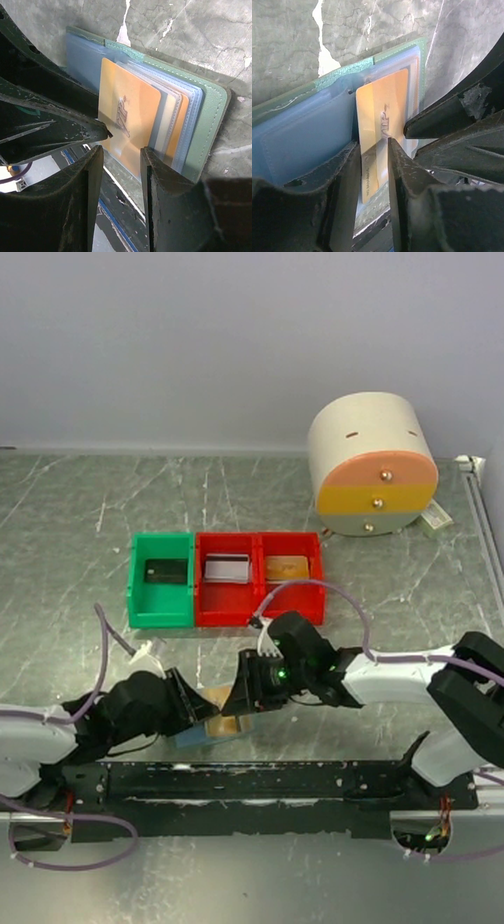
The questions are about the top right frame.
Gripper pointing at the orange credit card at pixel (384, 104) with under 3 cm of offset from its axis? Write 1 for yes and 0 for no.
1
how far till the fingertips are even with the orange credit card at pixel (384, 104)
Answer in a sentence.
The axial distance from the jaws to the orange credit card at pixel (384, 104) is 2.2 cm.
